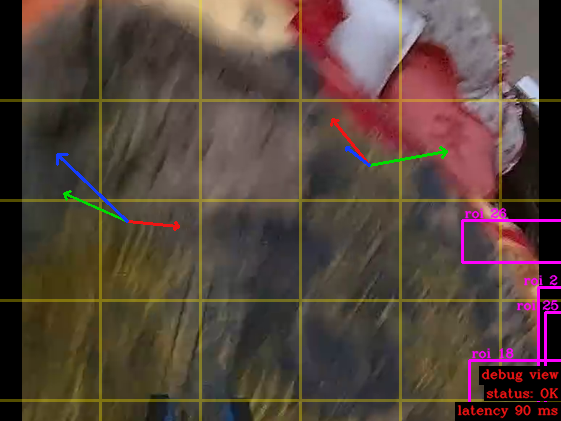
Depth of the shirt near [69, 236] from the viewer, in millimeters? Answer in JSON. {"estimate_mm": 118}
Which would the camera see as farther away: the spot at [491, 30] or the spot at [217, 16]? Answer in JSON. {"estimate": "spot at [491, 30]"}
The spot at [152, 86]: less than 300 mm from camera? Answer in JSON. {"estimate": true}
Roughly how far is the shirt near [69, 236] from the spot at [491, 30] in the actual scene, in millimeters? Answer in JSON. {"estimate_mm": 1178}
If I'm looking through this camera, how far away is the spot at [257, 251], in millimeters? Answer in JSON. {"estimate_mm": 186}
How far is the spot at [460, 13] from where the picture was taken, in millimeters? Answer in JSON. {"estimate_mm": 916}
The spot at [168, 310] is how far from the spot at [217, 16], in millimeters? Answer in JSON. {"estimate_mm": 201}
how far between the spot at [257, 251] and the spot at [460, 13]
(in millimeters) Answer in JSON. {"estimate_mm": 987}
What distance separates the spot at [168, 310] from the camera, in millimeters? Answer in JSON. {"estimate_mm": 141}
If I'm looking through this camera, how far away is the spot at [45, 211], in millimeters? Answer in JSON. {"estimate_mm": 110}
